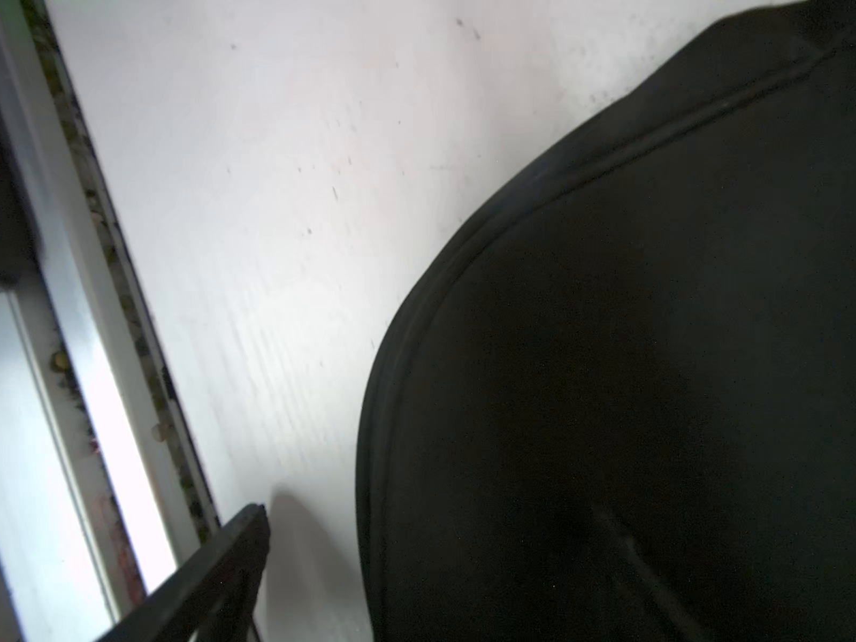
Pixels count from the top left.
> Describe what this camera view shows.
A large black item with a curved, raised edge fills much of the right side, lying against a pale, speckled surface. On the left, shiny pale strips run at a slant, with bits of debris in the gaps between them. A dark tip, likely part of the gripper, pokes in at the bottom left.
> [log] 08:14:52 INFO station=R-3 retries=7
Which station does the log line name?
The log line names station R-3.
> Which one, up or down in the camera frame, makes the tool point straight at the point at (666, 361)? Answer in JSON.
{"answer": "up"}
> Find the left/right offset of the point at (666, 361) relative to the tips of the gripper. (Unit: millimeters) No need to be exact. Answer in JSON. Positive means right.
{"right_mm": 65}
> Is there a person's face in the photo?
No, there is no face in the photo.
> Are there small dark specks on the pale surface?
Yes, a number of small dark specks are scattered on it.
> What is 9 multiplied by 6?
It is 54.
